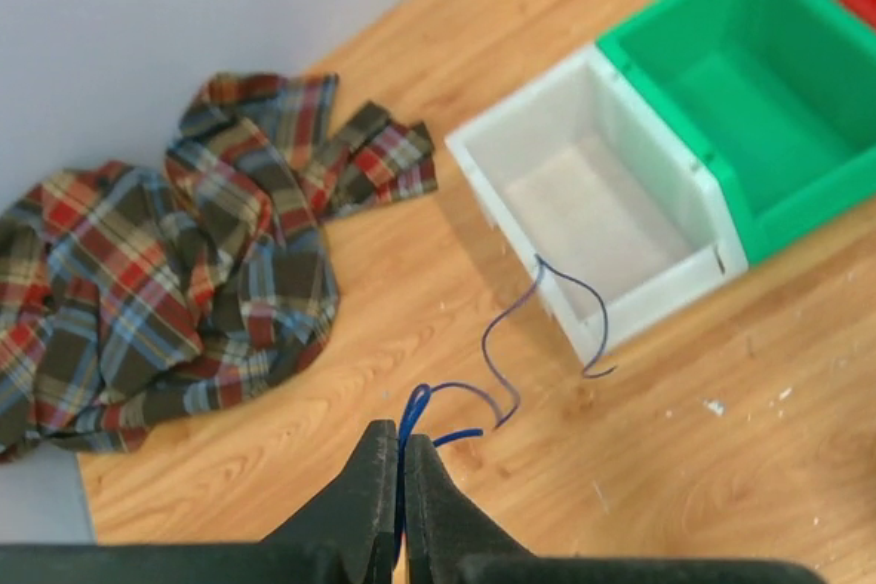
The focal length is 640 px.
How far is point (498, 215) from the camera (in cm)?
42.2
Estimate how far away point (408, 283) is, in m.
0.521
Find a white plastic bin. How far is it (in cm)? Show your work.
Location: (601, 199)
Edge pixels: (528, 85), (674, 310)
Span in pixels = sqrt((674 - 528)^2 + (310 - 85)^2) = 268 px
Actual span ≈ 18.4 cm
Distance from the camera = focal length * actual span / span in pixels = 640 * 18.4 / 268 = 43.9 cm
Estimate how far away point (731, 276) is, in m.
0.406
